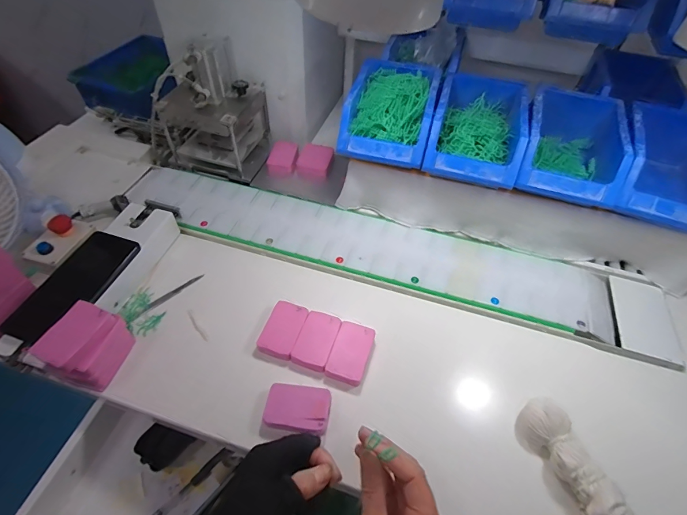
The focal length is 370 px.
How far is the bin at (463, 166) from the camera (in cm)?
54.4
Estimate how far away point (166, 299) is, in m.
0.521
